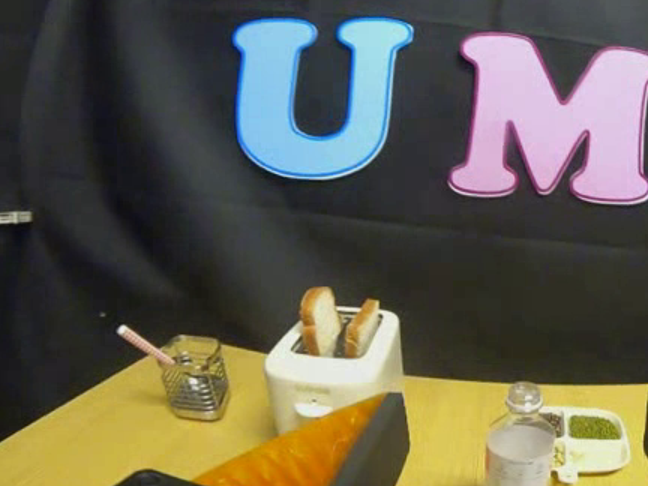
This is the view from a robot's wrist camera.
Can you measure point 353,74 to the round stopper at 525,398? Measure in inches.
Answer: About 25.2 in apart.
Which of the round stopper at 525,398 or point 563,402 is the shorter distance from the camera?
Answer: Looks like the round stopper at 525,398.
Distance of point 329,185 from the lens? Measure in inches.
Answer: About 32.2 in.
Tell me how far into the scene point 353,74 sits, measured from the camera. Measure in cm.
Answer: Close to 78.1 cm.
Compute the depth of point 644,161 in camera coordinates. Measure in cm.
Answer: Roughly 68.0 cm from the viewpoint.
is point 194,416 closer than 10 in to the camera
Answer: no
